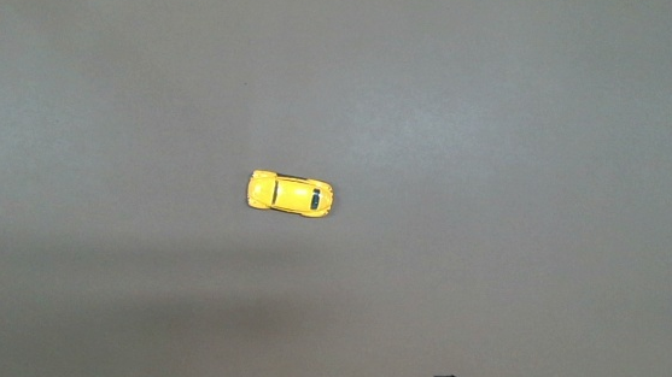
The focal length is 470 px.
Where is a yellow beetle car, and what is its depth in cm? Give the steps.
Pixel: (308, 198)
Opposite edges: (247, 187), (332, 201)
Span in the image = sqrt((332 - 247)**2 + (201 - 187)**2) = 86 px
Actual span ~ 10.6 cm
Depth = focal length * actual span / span in the image = 470 * 10.6 / 86 = 57.9 cm
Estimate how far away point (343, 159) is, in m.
0.594
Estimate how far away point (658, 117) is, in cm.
58.3
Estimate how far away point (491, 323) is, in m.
0.606
